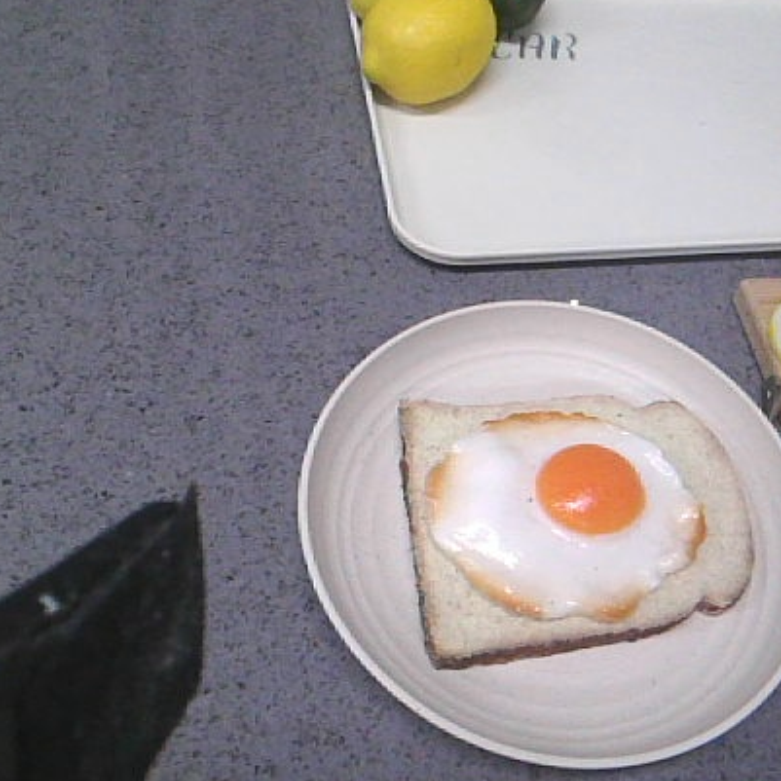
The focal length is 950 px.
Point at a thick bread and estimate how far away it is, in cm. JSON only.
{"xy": [470, 630], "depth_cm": 33.3}
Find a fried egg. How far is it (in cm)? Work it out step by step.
Position in the image: (565, 515)
Edge pixels: (487, 424), (638, 602)
Size in pixels = √((638 - 487)² + (602 - 424)²) = 233 px
Actual size ≈ 8.9 cm
Depth = focal length × actual size / size in pixels = 950 × 8.9 / 233 = 36.3 cm
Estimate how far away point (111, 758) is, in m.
0.08
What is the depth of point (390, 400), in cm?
39.8
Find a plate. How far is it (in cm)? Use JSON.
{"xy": [622, 704], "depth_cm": 33.7}
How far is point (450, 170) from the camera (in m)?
0.52
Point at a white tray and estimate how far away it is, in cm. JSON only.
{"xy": [630, 129], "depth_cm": 56.6}
